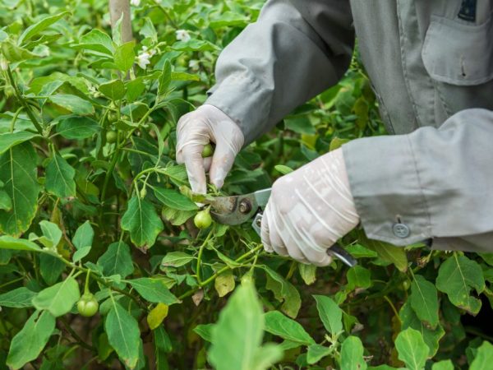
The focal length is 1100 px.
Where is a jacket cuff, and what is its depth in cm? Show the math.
Position in the image: (388, 189)
Edges: (368, 137), (408, 243)
Span in the image = √((408 - 368)² + (243 - 137)²) = 113 px
Real span ≈ 12.3 cm
Depth = focal length × real span / span in the image = 1100 × 12.3 / 113 = 119.7 cm
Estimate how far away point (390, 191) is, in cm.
119.0
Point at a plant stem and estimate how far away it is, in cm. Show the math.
Position in the image: (219, 273)
Edges: (178, 298), (262, 245)
Span in the image = √((262 - 178)² + (298 - 245)²) = 99 px
Real span ≈ 11.7 cm
Depth = focal length × real span / span in the image = 1100 × 11.7 / 99 = 130.0 cm
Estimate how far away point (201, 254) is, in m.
1.32
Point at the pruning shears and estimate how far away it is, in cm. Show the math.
Position in the image: (255, 213)
Edges: (214, 198), (357, 262)
Span in the image = √((357 - 214)² + (262 - 198)²) = 157 px
Real span ≈ 18.7 cm
Depth = focal length × real span / span in the image = 1100 × 18.7 / 157 = 131.0 cm
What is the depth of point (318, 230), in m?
1.23
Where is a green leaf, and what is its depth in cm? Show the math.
Position in the image: (123, 334)
Edges: (112, 298), (134, 367)
Span in the image = √((134 - 112)² + (367 - 298)²) = 72 px
Real span ≈ 7.7 cm
Depth = focal length × real span / span in the image = 1100 × 7.7 / 72 = 117.6 cm
